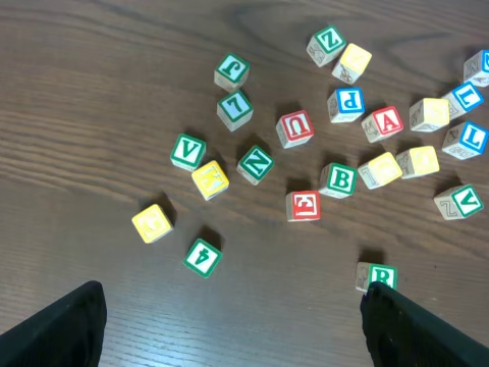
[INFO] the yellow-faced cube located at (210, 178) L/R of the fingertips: left
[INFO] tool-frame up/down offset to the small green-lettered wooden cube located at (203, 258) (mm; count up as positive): -143
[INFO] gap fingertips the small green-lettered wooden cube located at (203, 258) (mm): 245
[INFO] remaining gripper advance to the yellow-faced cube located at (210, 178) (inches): 9.7
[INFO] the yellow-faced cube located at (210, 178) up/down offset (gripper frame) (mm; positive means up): -77
